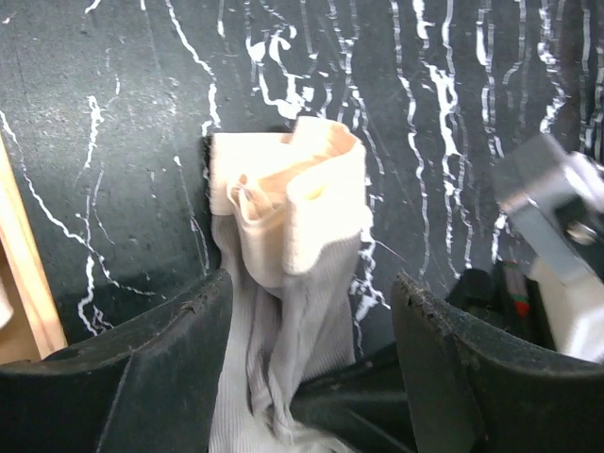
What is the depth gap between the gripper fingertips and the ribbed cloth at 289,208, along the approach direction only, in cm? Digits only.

4

